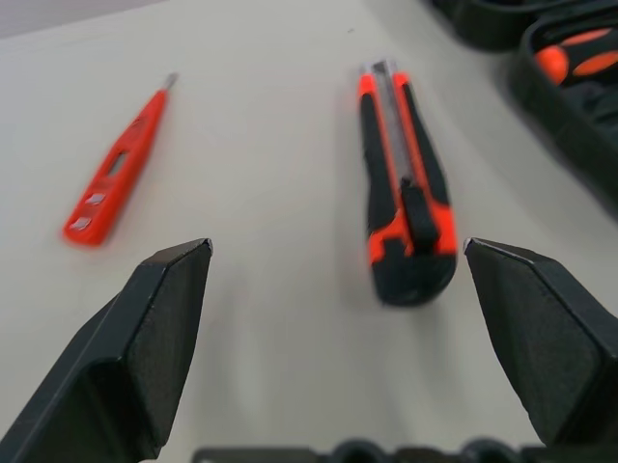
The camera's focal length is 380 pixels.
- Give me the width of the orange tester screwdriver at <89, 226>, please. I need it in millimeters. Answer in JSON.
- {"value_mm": 18}
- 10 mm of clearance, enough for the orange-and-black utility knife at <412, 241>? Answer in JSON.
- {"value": false}
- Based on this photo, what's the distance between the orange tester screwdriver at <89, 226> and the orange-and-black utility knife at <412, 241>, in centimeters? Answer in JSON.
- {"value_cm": 14.0}
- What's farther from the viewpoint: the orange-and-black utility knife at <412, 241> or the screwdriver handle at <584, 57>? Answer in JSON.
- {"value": "screwdriver handle"}
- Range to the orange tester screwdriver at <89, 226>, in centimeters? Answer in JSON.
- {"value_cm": 16.7}
